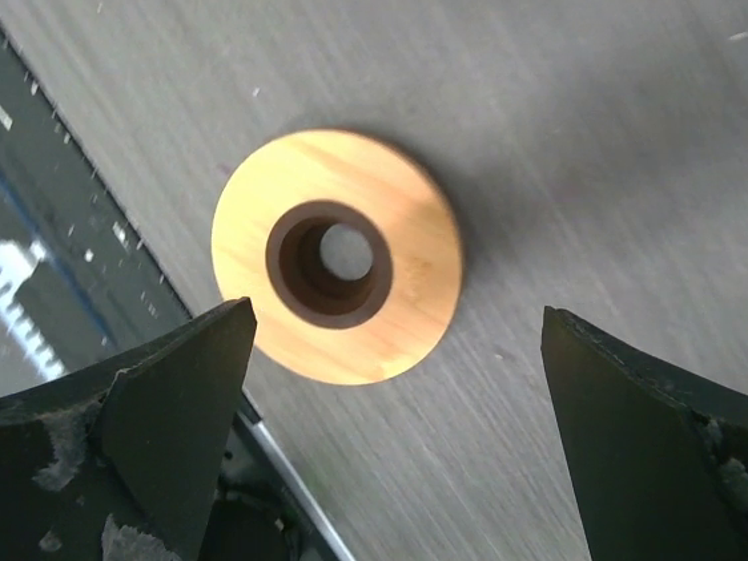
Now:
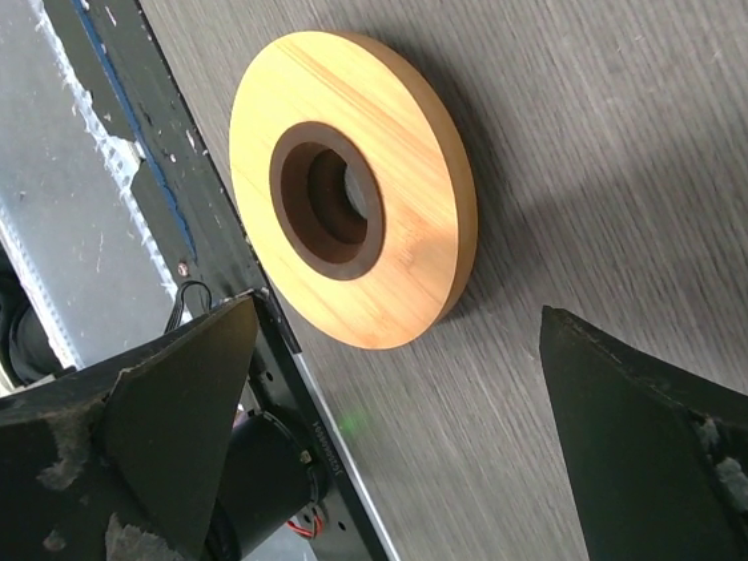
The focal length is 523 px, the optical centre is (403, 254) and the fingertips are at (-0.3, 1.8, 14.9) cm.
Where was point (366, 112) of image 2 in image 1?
[373, 187]
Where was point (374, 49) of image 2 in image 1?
[376, 141]
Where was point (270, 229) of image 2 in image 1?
[262, 299]
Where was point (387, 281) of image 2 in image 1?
[394, 318]
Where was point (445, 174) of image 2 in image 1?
[446, 226]
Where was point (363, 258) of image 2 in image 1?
[370, 304]
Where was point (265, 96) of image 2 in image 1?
[265, 184]
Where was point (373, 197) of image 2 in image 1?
[381, 252]
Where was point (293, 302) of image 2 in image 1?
[284, 361]
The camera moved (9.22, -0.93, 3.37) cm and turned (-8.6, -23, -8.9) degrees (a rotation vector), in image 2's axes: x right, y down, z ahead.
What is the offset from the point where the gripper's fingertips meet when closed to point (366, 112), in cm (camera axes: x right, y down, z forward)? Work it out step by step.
Match in image 1: (373, 187)
Lens distortion: small
Corrected for the turn = (373, 187) rotated by (8.6, 23, 8.9) degrees = (612, 110)
Disparity in x = 612 − 366 = 246 px
Pixels from centre = 612 − 403 = 209 px
Depth = (focal length × move right − pixels from centre × move ahead) / disparity = (523 × 9.22 − 209 × 3.37) / 246 = (4822.06 − 704.33) / 246 = 4117.73 / 246 = 16.7 cm
Right of the camera = (x − centre x) × depth / focal length = (366 − 403) × 16.7 / 523 = -1.2 cm
Down from the camera = (y − centre y) × depth / focal length = (112 − 254) × 16.7 / 523 = -4.5 cm
Offset = (right, down, depth) − fingertips = (-1.2, -4.5, 16.7) − (-0.3, 1.8, 14.9) = (-0.9, -6.3, 1.8) cm
If I closed now, would that point be between the fingertips? no
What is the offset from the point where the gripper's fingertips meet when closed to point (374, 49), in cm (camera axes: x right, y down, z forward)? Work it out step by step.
Match in image 1: (376, 141)
Lens distortion: small
Corrected for the turn = (376, 141) rotated by (8.6, 23, 8.9) degrees = (625, 58)
Disparity in x = 625 − 374 = 251 px
Pixels from centre = 625 − 403 = 222 px
Depth = (focal length × move right − pixels from centre × move ahead) / disparity = (523 × 9.22 − 222 × 3.37) / 251 = (4822.06 − 748.14) / 251 = 4073.92 / 251 = 16.2 cm
Right of the camera = (x − centre x) × depth / focal length = (374 − 403) × 16.2 / 523 = -0.9 cm
Down from the camera = (y − centre y) × depth / focal length = (49 − 254) × 16.2 / 523 = -6.3 cm
Offset = (right, down, depth) − fingertips = (-0.9, -6.3, 16.2) − (-0.3, 1.8, 14.9) = (-0.6, -8.1, 1.3) cm
If I closed now, would that point be between the fingertips? no
